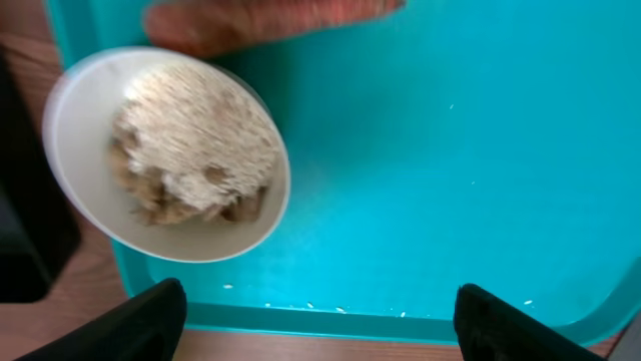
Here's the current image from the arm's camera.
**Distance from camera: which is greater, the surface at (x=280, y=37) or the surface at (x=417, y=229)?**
surface at (x=417, y=229)

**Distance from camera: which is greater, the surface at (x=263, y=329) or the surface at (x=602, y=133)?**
surface at (x=263, y=329)

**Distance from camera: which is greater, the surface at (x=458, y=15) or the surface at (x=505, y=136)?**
surface at (x=505, y=136)

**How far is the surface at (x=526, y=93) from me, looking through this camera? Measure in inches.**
7.7

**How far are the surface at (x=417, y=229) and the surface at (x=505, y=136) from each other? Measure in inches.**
3.4

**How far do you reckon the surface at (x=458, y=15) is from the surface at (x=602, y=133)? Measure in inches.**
5.0

